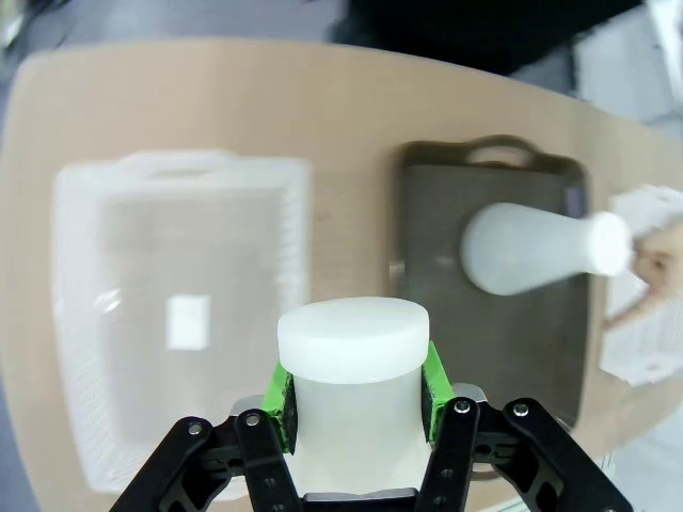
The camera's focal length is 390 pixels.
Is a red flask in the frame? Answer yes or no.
no
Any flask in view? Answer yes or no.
yes
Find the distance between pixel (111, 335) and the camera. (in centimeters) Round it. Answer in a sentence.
The camera is separated from pixel (111, 335) by 33cm.
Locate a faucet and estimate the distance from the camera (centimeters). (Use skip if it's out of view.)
skip
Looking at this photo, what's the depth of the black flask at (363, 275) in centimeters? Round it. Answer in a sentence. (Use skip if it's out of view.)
skip
